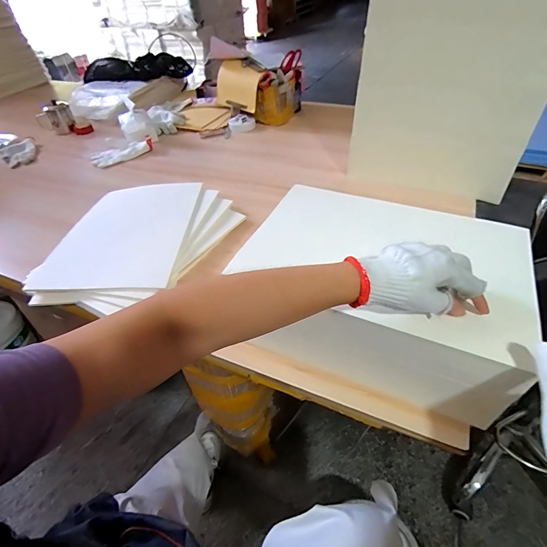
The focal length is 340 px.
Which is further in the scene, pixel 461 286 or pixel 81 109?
pixel 81 109

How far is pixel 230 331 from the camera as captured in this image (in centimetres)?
34.8

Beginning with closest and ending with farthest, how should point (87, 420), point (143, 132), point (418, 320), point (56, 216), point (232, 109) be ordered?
point (87, 420) < point (418, 320) < point (56, 216) < point (143, 132) < point (232, 109)

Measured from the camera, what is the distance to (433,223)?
0.554 meters

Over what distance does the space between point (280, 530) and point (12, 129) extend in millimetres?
1845

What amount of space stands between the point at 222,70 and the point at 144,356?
1297mm

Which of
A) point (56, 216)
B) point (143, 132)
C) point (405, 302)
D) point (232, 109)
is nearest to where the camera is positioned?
point (405, 302)

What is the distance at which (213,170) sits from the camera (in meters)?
1.077

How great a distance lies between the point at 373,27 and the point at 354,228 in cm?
49.4

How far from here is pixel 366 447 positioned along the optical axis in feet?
4.305

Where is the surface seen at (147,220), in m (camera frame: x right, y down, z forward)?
(-0.301, -0.127, 0.807)

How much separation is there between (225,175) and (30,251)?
0.599 metres

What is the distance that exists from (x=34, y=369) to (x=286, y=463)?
48.10 inches

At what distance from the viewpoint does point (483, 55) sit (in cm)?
73.5

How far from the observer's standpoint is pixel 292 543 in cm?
49.7

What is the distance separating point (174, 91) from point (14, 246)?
1.002 meters

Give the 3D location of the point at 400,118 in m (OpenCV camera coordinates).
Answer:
(0.327, -0.401, 0.872)

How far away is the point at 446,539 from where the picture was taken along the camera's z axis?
1.128 meters

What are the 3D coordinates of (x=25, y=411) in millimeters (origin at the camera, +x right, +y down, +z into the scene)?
(-171, 95, 232)

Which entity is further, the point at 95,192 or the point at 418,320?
the point at 95,192

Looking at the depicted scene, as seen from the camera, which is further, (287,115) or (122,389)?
(287,115)

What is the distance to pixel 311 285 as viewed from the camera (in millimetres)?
345

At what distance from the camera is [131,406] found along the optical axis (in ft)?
4.735
